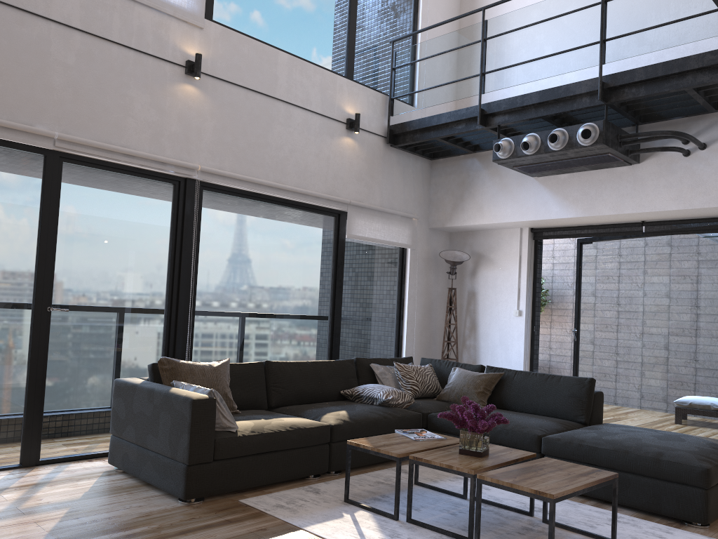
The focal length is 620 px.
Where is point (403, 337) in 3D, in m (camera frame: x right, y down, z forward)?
(0.47, 0.62, 6.56)

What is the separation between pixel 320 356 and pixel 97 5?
10.9 feet

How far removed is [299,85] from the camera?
5.49 metres

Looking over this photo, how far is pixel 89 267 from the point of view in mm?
4275

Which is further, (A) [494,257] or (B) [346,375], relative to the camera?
(A) [494,257]

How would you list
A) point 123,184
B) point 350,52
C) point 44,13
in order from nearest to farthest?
1. point 44,13
2. point 123,184
3. point 350,52

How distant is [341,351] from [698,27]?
3.89m

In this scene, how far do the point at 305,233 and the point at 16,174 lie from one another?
242 cm

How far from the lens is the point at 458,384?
521cm

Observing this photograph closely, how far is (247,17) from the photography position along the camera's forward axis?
17.0 ft

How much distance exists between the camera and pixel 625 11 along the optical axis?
4.68m

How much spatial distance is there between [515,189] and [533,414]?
227 cm

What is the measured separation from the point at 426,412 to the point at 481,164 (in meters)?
2.79

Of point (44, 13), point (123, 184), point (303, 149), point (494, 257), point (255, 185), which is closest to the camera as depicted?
point (44, 13)

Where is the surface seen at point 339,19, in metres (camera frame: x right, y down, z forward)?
(-0.18, -2.48, 5.94)

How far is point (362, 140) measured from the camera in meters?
6.07

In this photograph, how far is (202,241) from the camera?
490 cm

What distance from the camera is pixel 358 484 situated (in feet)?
12.9

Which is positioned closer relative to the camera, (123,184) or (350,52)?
(123,184)

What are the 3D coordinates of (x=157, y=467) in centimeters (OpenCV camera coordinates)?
(-116, 108, 358)

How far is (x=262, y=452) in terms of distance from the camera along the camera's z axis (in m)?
3.72

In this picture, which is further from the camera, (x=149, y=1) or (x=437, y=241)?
(x=437, y=241)

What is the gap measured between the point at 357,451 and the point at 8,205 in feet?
9.05
